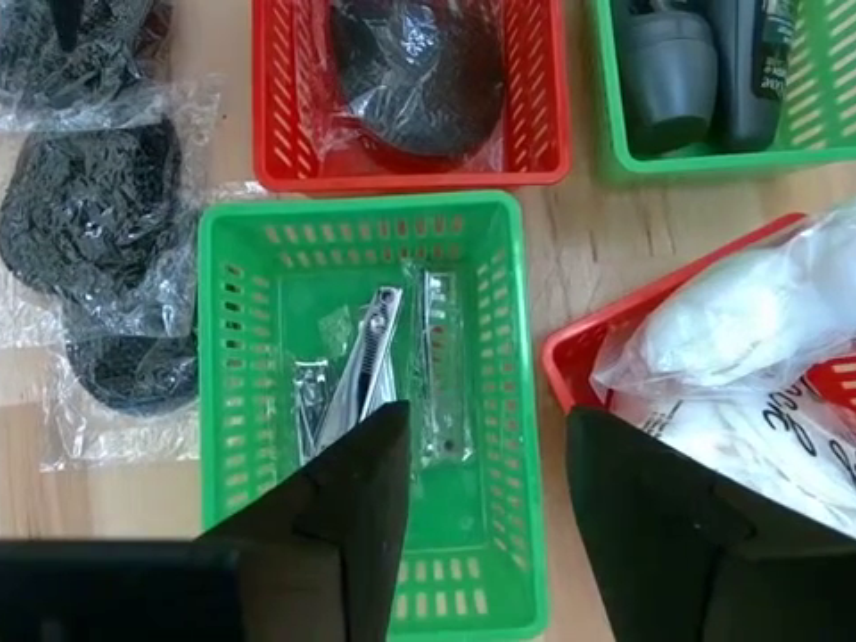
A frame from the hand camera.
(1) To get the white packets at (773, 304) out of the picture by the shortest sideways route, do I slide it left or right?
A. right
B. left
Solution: A
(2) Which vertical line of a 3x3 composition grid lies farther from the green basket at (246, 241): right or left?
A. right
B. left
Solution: A
